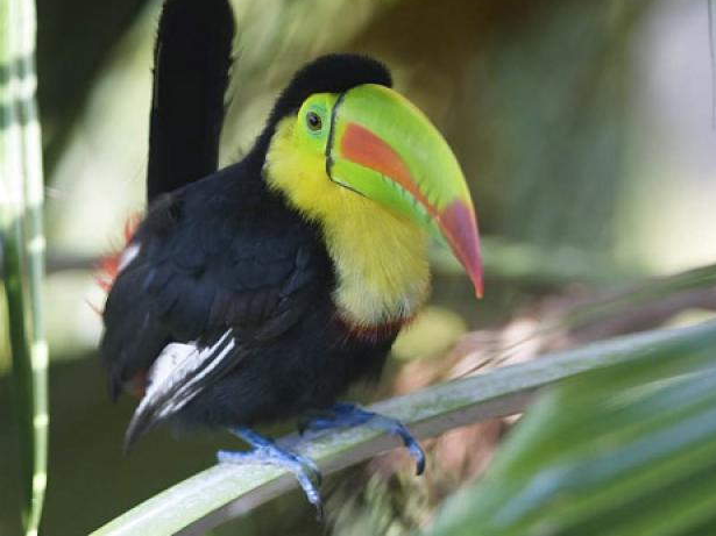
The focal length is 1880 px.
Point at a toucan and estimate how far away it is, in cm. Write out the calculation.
Location: (274, 241)
Edges: (236, 459), (306, 64)
Span in pixels = sqrt((306 - 236)**2 + (459 - 64)**2) = 401 px
True span ~ 20.5 cm
Depth = focal length * true span / span in pixels = 1880 * 20.5 / 401 = 96.1 cm
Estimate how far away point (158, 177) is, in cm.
98.0
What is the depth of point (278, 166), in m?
0.962
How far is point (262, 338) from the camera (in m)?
0.967
